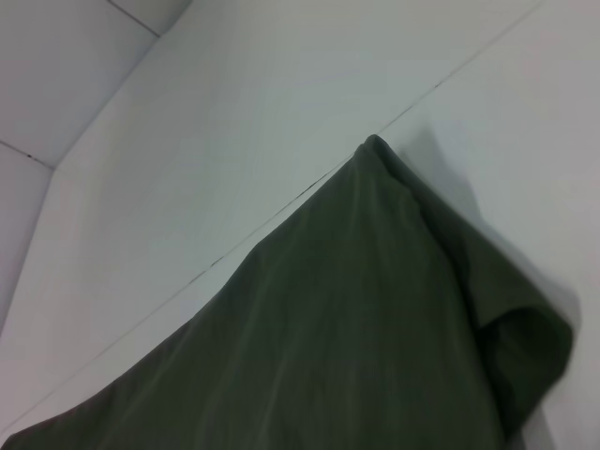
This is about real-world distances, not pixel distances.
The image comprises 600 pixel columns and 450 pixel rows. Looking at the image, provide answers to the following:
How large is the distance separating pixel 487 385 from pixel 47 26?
0.950 m

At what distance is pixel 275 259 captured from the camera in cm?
38.5

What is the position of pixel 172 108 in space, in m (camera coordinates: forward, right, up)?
(0.763, -0.178, 0.161)

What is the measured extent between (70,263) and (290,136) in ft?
1.570

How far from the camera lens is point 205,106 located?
2.168ft

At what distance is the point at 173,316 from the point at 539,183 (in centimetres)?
32.4

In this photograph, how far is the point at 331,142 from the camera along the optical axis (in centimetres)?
41.0

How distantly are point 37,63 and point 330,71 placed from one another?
2.363 feet

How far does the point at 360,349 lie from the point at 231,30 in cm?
54.9

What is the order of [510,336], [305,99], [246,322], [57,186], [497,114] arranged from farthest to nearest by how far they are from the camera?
1. [57,186]
2. [305,99]
3. [246,322]
4. [497,114]
5. [510,336]

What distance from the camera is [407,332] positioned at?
26.4 centimetres

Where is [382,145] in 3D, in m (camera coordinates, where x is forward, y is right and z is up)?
(0.348, 0.047, 0.051)

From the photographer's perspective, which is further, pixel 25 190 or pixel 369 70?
pixel 25 190

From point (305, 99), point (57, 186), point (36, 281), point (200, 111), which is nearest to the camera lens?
point (305, 99)

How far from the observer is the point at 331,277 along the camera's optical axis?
326 mm

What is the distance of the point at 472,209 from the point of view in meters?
0.278

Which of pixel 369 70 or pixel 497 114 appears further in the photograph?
pixel 369 70

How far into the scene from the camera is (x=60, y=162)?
44.83 inches

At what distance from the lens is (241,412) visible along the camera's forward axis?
13.34 inches

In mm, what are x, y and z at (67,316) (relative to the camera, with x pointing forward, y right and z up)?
(706, -293, -108)

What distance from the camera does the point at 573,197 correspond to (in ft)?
0.787

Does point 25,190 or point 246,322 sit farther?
point 25,190

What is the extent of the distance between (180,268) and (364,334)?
271mm
